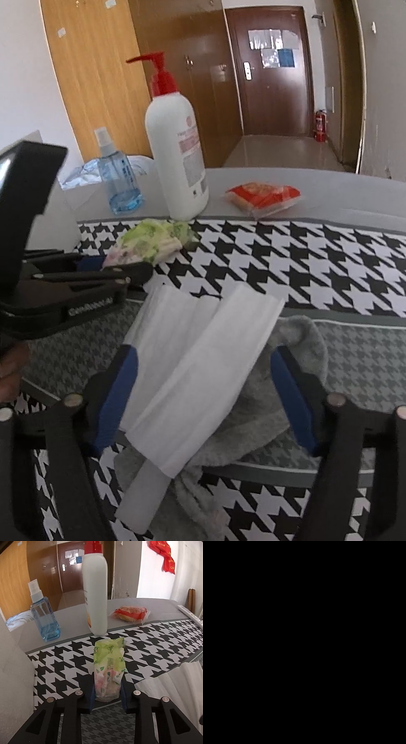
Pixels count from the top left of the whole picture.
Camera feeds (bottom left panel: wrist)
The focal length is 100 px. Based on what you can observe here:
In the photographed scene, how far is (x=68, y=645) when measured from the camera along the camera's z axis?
0.17 metres

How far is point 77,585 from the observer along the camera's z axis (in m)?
2.95

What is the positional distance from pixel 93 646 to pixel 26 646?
0.17m

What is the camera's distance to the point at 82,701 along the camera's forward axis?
0.226 ft

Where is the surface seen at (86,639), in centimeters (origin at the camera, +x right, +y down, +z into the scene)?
(-2.8, -0.6, 17.9)

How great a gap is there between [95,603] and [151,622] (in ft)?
0.50

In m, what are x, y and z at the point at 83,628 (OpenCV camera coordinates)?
(-0.039, -0.030, 0.202)

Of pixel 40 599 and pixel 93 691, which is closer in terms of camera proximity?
pixel 93 691

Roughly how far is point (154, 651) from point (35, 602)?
0.745ft

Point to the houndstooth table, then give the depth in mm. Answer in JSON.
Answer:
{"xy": [161, 641], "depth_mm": 168}

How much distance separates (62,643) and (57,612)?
0.15 meters

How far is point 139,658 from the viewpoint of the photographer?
143 mm

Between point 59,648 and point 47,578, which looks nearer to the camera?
point 59,648

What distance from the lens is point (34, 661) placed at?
0.487 feet

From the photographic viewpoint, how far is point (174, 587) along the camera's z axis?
105.1cm

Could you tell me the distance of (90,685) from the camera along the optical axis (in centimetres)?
8.8

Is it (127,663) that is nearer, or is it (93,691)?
(93,691)

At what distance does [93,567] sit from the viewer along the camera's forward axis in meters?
0.10
